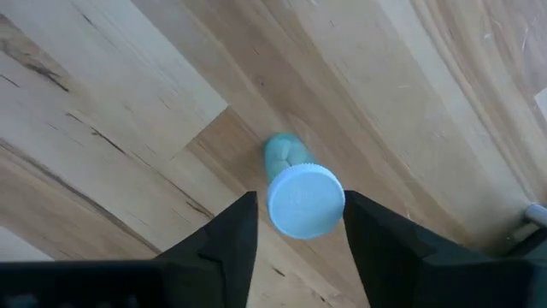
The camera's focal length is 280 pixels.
whats the distance gripper tips -> the small medicine bottle at column 294, row 192
Use metres. Answer: 0.022 m
